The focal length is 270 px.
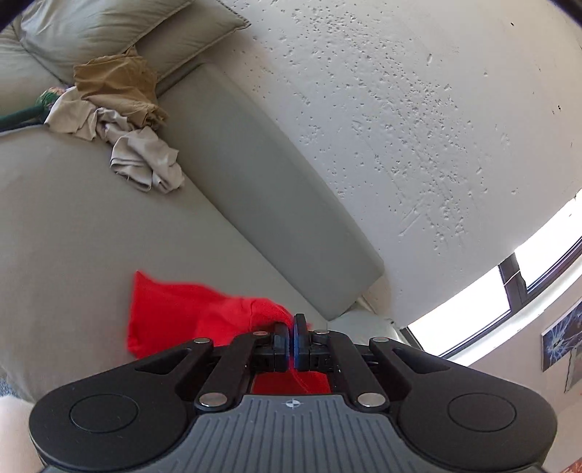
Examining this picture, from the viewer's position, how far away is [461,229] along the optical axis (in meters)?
0.85

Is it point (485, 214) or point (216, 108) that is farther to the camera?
point (485, 214)

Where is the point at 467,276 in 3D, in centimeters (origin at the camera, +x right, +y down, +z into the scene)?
(70.6, 8.7, 93.2)

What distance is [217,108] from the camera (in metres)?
0.65

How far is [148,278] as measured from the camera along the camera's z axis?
0.35 m

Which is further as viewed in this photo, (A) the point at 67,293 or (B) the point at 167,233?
(B) the point at 167,233

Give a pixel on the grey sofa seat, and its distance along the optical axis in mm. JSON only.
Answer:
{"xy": [72, 232], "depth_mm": 270}

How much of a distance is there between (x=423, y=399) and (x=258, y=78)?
900mm

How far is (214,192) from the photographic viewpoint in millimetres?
690

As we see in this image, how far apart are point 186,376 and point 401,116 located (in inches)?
34.98

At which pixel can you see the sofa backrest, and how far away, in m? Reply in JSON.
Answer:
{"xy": [262, 197], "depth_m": 0.720}

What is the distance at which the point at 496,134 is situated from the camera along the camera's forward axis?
2.246 feet

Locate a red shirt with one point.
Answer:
(188,312)

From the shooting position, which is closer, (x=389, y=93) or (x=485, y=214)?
(x=389, y=93)

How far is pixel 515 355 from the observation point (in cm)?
107.7

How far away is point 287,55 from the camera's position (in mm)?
676

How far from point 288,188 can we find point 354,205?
255 mm

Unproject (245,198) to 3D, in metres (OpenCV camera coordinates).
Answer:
(-0.129, -0.152, 0.710)

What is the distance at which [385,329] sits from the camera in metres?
0.86

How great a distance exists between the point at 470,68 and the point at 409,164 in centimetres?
44.6
